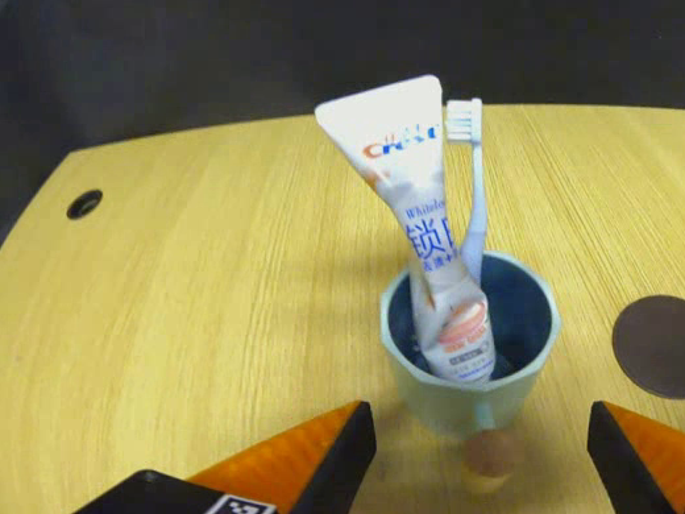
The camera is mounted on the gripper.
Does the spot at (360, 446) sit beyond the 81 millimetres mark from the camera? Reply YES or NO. YES
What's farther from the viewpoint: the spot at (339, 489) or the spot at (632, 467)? The spot at (339, 489)
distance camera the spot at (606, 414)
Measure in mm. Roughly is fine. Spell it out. One hundred fifteen millimetres
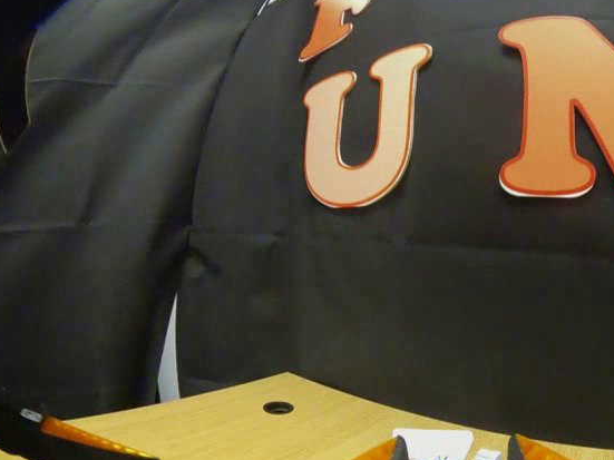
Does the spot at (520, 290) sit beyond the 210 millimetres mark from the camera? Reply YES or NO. YES
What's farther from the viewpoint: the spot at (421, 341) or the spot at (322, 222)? The spot at (322, 222)
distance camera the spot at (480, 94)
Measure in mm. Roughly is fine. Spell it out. Four hundred thirty-one millimetres
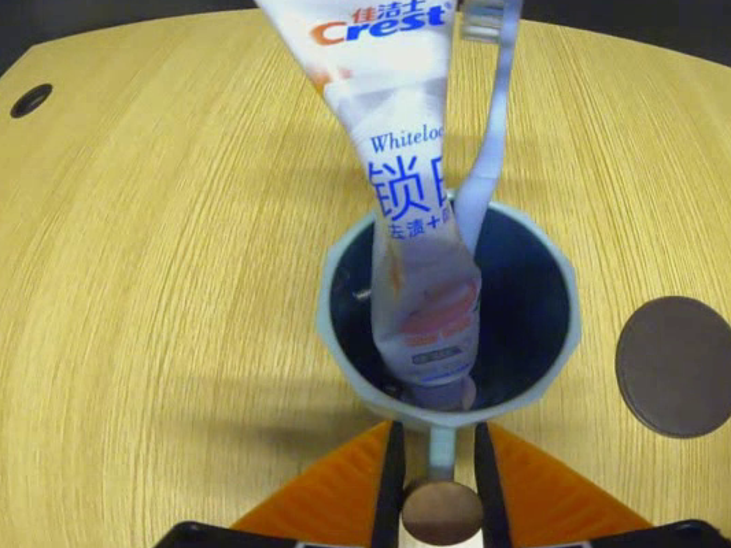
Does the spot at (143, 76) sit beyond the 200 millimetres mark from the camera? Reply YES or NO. YES
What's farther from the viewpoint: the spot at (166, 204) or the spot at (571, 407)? The spot at (166, 204)
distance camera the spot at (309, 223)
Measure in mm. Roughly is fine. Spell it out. Two hundred fifty-nine millimetres
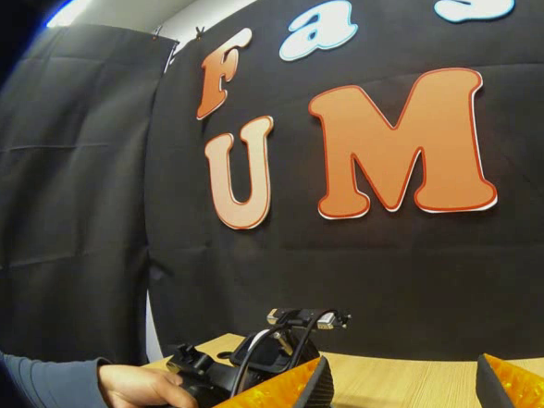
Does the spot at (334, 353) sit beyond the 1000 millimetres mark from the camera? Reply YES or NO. NO
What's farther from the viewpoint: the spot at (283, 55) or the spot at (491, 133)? The spot at (283, 55)
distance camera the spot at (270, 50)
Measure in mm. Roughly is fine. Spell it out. Seven hundred eighty-six millimetres
